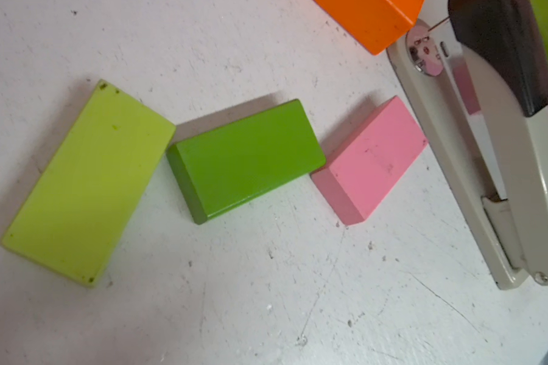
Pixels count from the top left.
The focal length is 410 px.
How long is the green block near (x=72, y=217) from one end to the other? 0.06 metres end to end.
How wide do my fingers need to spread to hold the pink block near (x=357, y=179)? 0.03 metres
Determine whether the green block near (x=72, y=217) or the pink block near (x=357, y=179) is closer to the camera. The nearer one is the green block.
